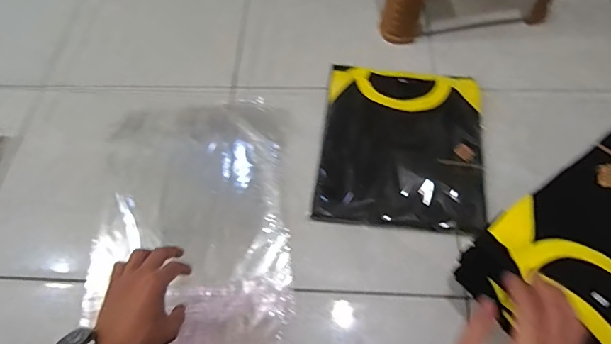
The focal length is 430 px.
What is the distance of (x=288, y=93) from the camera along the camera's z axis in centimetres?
83.6

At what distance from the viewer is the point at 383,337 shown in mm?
615

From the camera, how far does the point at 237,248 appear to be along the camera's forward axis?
690 mm

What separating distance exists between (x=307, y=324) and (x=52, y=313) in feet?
1.290

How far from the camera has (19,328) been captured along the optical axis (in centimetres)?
63.9

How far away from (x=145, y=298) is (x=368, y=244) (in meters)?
0.351

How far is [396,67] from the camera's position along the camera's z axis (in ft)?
2.805

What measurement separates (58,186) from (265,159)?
0.367 m

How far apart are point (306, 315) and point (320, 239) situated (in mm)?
119

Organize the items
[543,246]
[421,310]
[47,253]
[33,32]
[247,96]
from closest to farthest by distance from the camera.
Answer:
[543,246]
[421,310]
[47,253]
[247,96]
[33,32]

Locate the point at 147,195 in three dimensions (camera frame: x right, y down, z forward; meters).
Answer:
(-0.275, 0.041, 0.742)

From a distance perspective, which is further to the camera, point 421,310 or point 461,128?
point 461,128

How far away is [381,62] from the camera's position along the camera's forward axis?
0.863 metres

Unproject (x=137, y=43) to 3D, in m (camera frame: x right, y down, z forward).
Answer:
(-0.378, -0.289, 0.960)

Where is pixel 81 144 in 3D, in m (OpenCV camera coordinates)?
(-0.416, -0.051, 0.787)

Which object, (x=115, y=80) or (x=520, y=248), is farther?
(x=115, y=80)

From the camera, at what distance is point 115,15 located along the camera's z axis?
97.3 cm

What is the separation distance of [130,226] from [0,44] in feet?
2.642

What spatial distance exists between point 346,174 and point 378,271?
0.559 ft

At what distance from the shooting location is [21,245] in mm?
702

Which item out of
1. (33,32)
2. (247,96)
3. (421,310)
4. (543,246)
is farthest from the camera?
(33,32)

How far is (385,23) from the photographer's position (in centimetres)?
87.5
